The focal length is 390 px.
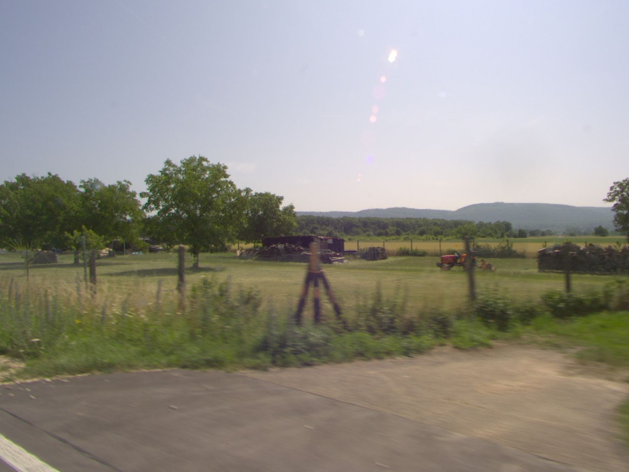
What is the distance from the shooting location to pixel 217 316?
244 inches

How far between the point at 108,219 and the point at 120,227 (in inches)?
52.8

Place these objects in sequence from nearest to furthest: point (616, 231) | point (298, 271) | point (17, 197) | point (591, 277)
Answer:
1. point (591, 277)
2. point (298, 271)
3. point (17, 197)
4. point (616, 231)

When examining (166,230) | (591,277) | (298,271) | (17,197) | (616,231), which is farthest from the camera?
(616,231)

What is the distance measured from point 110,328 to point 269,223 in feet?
136

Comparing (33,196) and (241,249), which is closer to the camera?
(33,196)

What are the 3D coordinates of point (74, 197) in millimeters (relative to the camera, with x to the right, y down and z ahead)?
(-24806, -3802, 42131)

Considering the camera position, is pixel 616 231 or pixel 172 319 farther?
pixel 616 231

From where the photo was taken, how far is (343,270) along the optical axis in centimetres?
2778

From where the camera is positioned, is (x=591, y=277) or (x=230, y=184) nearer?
(x=591, y=277)

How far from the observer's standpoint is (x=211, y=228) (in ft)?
99.2

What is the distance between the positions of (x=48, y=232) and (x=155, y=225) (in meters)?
17.3

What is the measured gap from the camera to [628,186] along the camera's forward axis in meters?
67.7

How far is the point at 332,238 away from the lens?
135 feet

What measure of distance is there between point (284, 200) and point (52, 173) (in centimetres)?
2854

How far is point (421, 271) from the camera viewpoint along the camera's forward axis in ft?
82.3

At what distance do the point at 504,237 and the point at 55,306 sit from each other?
39.6 m

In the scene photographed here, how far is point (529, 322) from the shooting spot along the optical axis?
8.56m

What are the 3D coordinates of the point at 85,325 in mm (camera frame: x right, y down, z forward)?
(-3994, 1514, 7067)

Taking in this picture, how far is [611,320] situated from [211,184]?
91.2 ft

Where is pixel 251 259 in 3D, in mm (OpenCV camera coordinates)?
(-7101, 2593, 45138)

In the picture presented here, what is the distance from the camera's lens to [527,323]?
856 centimetres

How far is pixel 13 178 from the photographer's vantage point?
154ft
